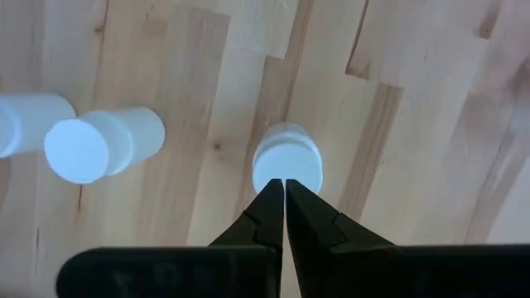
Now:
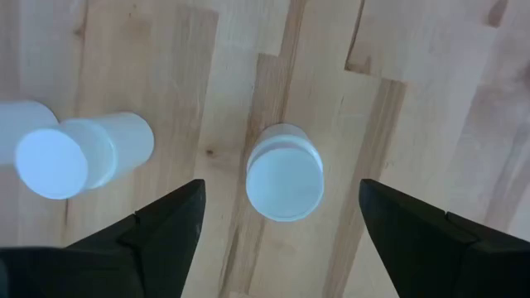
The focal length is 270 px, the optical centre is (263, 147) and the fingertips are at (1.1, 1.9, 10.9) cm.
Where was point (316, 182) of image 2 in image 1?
[316, 176]
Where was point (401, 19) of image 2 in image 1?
[399, 29]
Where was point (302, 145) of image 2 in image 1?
[304, 142]
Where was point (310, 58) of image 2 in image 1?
[314, 61]
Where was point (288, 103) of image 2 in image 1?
[292, 103]
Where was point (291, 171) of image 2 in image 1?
[293, 165]
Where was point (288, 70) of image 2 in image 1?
[293, 72]
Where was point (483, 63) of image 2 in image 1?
[474, 72]
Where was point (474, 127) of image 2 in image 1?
[464, 131]
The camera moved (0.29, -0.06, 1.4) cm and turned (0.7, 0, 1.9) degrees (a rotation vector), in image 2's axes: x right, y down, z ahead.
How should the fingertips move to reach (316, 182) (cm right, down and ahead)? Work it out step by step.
Match in image 1: (316, 176)
Lens distortion: small
With the camera's turn undone = (316, 176) rotated by (-0.7, 0, -1.9) degrees = (317, 178)
Disparity in y = 178 - 182 = -4 px, too small to triangulate
Depth by eye ≈ 11.8 cm
Right of the camera = (x - centre x) * depth / focal length = (316 - 263) * 11.8 / 270 = 2.3 cm
Down from the camera = (y - centre y) * depth / focal length = (182 - 147) * 11.8 / 270 = 1.5 cm
From the fingertips = (right, down, depth) - fingertips = (2.3, 1.5, 11.8) - (1.1, 1.9, 10.9) = (1.2, -0.4, 0.9) cm
Between the fingers? maybe
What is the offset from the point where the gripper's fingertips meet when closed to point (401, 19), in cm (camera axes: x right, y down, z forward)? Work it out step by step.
Match in image 1: (399, 29)
Lens distortion: small
With the camera's turn undone = (399, 29) rotated by (-0.7, 0, -1.9) degrees = (394, 28)
Disparity in y = 28 - 19 = 9 px, too small to triangulate
Depth by eye ≈ 17.1 cm
Right of the camera = (x - centre x) * depth / focal length = (401 - 263) * 17.1 / 270 = 8.7 cm
Down from the camera = (y - centre y) * depth / focal length = (19 - 147) * 17.1 / 270 = -8.1 cm
From the fingertips = (right, down, depth) - fingertips = (8.7, -8.1, 17.1) - (1.1, 1.9, 10.9) = (7.6, -10.0, 6.2) cm
Between the fingers? no
